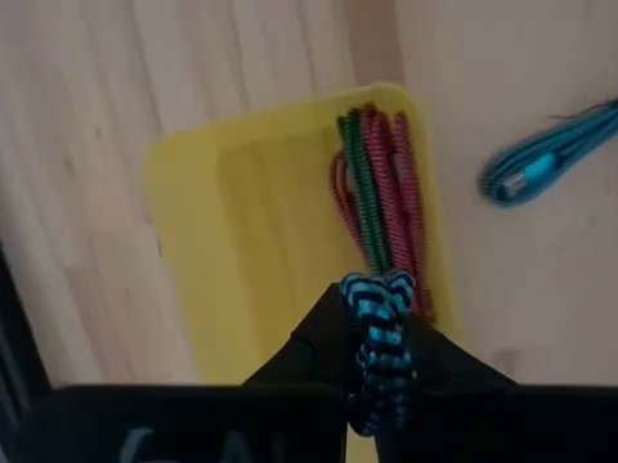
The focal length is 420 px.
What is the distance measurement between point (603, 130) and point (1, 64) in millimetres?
342

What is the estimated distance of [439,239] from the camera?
243 millimetres

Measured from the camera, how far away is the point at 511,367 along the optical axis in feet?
0.83

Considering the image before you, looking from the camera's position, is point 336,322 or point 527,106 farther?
point 527,106

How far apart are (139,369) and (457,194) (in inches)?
9.19

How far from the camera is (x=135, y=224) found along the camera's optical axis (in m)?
0.26

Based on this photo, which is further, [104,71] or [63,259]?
[63,259]

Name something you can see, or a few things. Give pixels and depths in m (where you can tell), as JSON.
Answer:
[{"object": "teal-and-black cable", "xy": [377, 341]}, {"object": "yellow tray", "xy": [243, 232], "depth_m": 0.254}]

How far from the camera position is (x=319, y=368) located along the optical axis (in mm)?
63

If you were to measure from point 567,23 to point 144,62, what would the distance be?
232 mm

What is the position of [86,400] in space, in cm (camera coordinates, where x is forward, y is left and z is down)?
(3.5, 1.8, 1.4)

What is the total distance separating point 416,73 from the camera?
0.743 feet

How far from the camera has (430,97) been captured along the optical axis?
0.748 feet

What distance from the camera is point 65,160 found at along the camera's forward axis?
0.850ft

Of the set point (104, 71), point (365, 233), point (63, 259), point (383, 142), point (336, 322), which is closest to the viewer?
point (336, 322)

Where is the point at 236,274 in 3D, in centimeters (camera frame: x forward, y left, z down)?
(26.0, 4.5, 2.7)

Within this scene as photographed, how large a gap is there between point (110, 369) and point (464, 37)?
30.1cm

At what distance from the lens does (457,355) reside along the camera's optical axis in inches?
2.67
